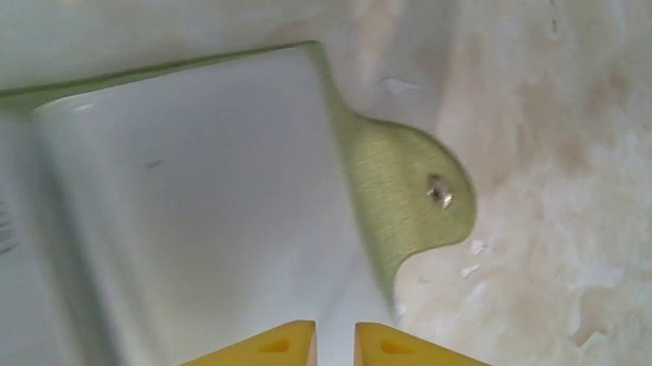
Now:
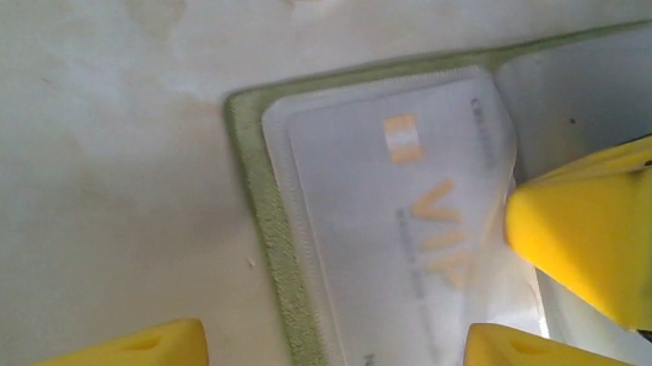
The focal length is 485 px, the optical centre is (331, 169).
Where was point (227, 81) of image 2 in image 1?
out of view
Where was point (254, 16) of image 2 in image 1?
out of view
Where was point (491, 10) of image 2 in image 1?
[56, 31]
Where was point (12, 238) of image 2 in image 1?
out of view
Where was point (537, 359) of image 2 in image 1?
on the gripper
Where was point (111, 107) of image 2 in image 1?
out of view
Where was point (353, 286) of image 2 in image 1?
out of view
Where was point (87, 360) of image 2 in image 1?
on the gripper
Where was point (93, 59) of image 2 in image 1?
out of view
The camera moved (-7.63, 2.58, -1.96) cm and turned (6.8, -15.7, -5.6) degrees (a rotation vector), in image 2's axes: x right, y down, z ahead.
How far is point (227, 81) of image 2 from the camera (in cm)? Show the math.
Match in image 1: out of view, so can't triangulate
Estimated depth ≈ 11.5 cm
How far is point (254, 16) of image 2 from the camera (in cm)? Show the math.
Match in image 1: out of view, so can't triangulate
Estimated depth ≈ 11.9 cm
